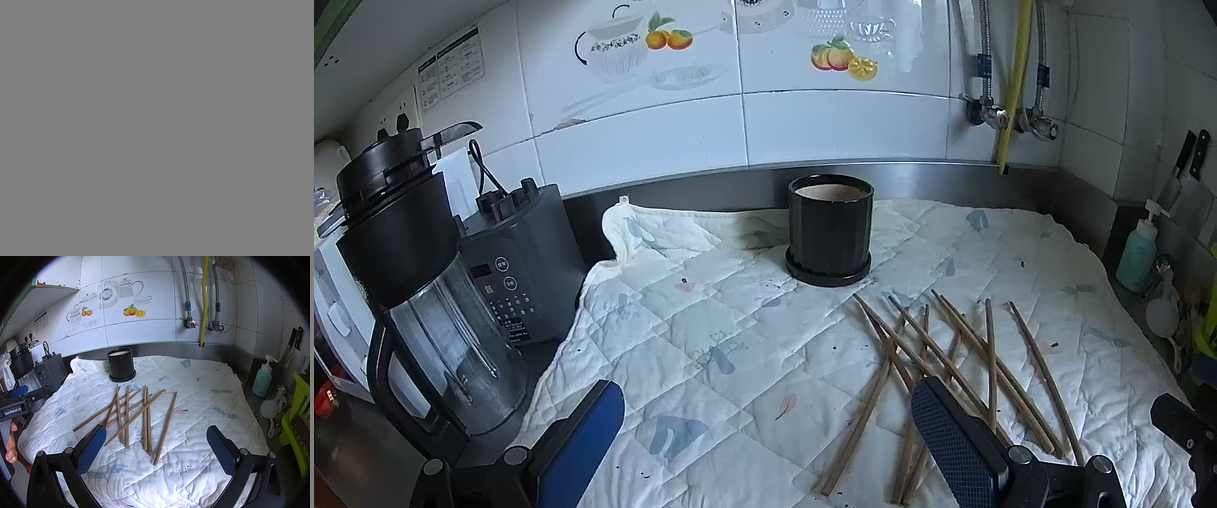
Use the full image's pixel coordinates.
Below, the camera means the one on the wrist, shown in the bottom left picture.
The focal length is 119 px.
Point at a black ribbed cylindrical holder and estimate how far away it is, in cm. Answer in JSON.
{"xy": [121, 364], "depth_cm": 42.3}
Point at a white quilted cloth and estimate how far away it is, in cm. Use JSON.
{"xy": [203, 391], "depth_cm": 37.1}
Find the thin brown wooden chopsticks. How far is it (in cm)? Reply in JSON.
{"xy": [136, 413], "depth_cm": 31.1}
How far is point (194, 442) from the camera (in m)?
0.224
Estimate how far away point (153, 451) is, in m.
0.214
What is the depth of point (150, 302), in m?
0.421
